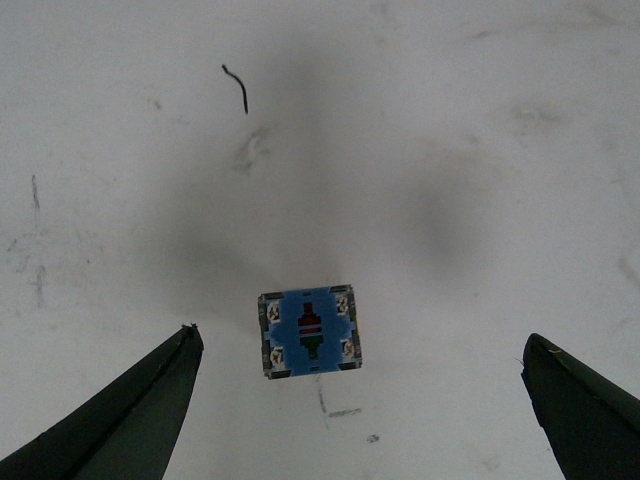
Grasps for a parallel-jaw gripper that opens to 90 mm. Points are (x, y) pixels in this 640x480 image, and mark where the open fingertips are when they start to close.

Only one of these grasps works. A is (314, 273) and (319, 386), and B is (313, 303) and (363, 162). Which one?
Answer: A

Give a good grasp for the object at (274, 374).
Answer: [[238, 339], [374, 321]]

